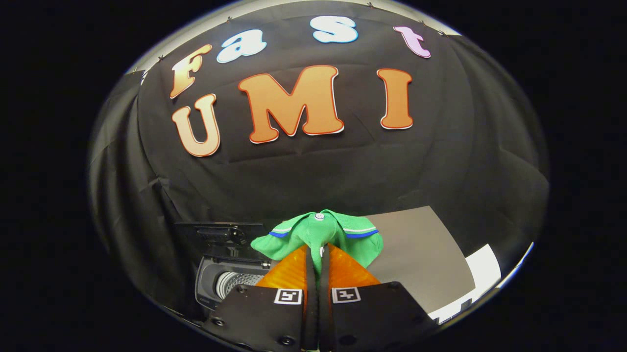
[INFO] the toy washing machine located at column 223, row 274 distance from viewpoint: 46.9 cm
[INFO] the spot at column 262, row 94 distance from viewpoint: 46.0 cm
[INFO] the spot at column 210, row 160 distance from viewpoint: 60.6 cm
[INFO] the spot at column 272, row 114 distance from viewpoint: 50.7 cm
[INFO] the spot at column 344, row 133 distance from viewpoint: 55.8 cm
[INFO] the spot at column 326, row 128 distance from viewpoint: 54.6 cm
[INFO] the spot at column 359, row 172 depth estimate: 65.1 cm
